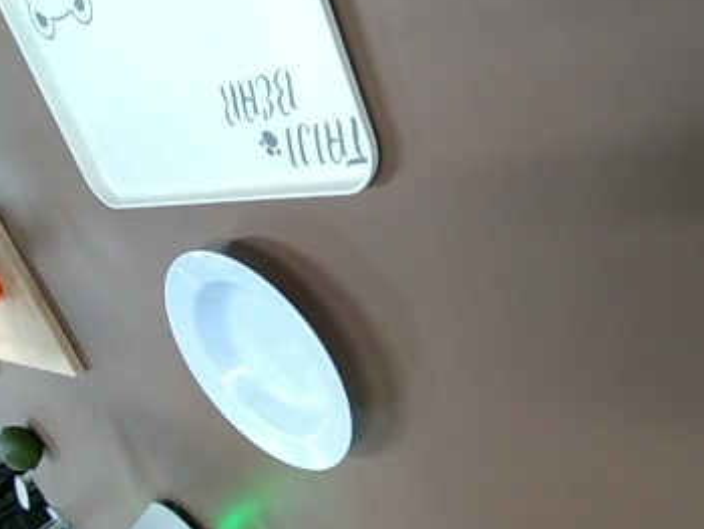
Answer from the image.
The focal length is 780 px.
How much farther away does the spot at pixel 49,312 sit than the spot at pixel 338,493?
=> around 26.8 cm
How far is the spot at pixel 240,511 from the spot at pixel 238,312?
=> around 36.7 cm
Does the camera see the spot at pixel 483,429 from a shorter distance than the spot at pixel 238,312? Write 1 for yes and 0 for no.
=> 1
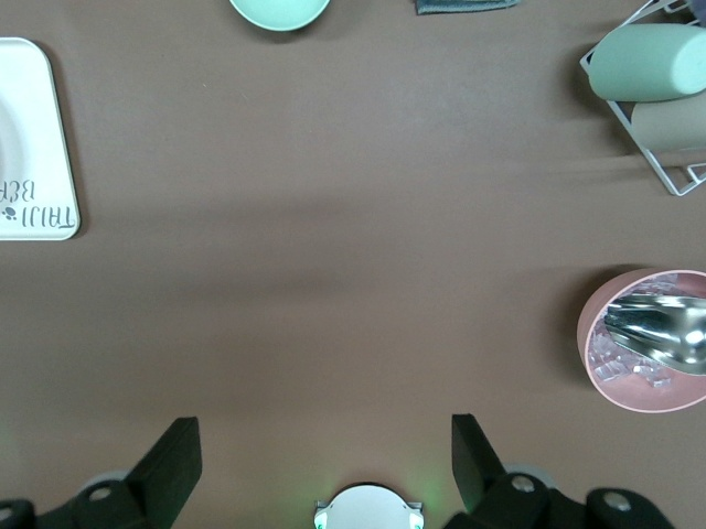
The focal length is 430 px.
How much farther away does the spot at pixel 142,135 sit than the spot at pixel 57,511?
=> around 47.5 cm
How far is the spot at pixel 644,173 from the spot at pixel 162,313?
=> around 71.4 cm
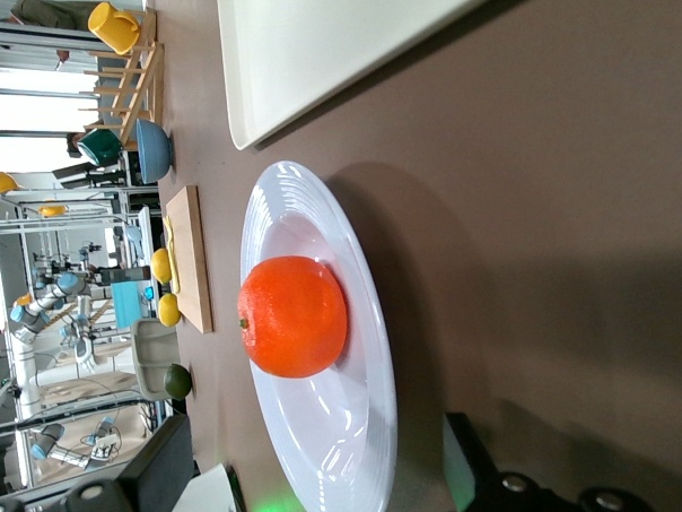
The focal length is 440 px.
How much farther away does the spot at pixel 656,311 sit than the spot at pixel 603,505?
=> around 2.1 cm
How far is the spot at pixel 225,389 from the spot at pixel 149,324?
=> around 159.5 cm
